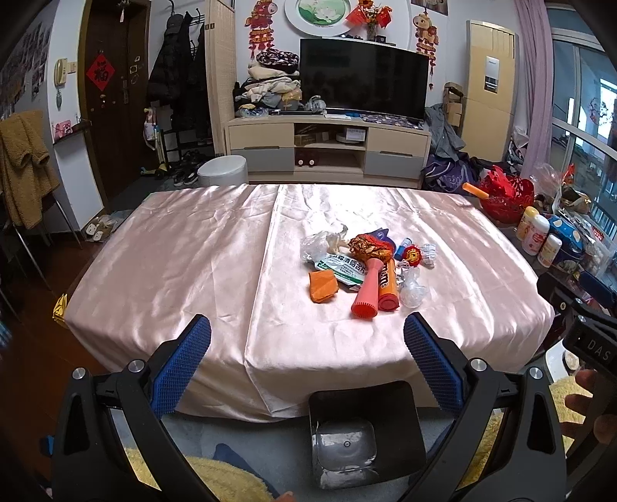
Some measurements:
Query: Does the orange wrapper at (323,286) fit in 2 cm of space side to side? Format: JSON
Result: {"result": false}
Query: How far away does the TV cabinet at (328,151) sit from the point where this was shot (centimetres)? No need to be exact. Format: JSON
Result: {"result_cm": 174}
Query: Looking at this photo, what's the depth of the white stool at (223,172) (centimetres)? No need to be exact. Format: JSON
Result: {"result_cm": 124}
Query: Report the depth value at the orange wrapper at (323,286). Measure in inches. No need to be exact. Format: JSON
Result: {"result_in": 14}
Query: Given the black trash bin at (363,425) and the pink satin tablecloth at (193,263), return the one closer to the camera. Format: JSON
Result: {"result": "pink satin tablecloth"}
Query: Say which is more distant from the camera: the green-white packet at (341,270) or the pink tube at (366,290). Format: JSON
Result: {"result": "green-white packet"}
